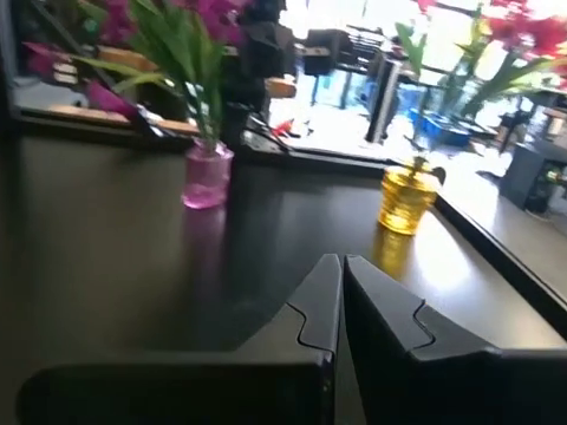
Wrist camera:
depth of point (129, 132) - 66.3cm.
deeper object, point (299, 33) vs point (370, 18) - Point (370, 18).
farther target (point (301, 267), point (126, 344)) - Point (301, 267).
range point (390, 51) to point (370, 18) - 40.3cm.
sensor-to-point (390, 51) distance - 385.7cm.
